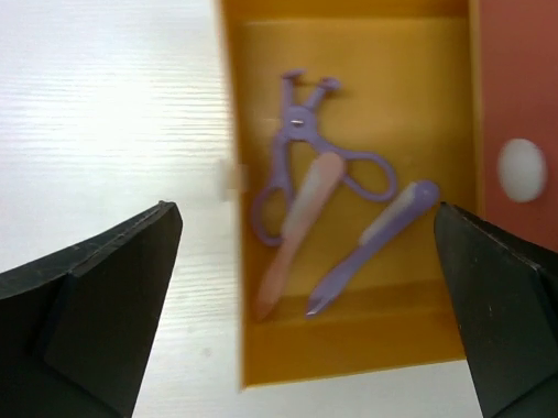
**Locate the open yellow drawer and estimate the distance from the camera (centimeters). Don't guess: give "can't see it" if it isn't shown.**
(x=419, y=76), 25.5 cm

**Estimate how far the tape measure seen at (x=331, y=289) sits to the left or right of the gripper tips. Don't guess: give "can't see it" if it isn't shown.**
can't see it

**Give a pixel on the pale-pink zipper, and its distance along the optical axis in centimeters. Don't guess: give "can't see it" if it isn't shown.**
can't see it

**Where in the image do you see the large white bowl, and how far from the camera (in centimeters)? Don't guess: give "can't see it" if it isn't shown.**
can't see it

